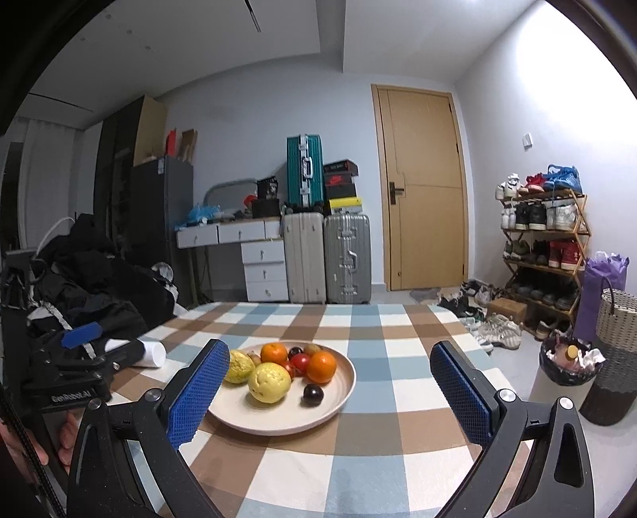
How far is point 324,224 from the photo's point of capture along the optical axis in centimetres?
195.3

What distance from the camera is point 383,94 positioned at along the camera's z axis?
2.277 metres

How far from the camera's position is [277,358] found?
35.0 cm

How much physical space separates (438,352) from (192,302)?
2544mm

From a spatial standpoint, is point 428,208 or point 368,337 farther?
point 428,208

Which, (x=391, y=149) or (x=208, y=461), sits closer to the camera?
(x=208, y=461)

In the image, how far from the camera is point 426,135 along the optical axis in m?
2.406

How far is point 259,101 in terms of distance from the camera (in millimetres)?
2252

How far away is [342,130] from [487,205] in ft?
6.086

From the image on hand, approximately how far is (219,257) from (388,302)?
69.65 inches

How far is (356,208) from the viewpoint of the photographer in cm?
209.6

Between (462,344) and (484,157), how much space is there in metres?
2.782

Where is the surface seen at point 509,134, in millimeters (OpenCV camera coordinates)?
(1764, -1387, 1604)

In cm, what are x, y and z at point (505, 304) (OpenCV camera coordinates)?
(134.8, 21.9, 151.5)

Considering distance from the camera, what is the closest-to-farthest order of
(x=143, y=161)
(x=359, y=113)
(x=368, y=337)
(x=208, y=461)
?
(x=208, y=461) < (x=368, y=337) < (x=143, y=161) < (x=359, y=113)

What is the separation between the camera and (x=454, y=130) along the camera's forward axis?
239.4 centimetres

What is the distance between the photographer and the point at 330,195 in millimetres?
2067

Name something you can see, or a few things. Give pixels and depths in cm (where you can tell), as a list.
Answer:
- cream plate [346,382]
- paper towel roll [153,353]: 32.5 cm
- bin [567,369]
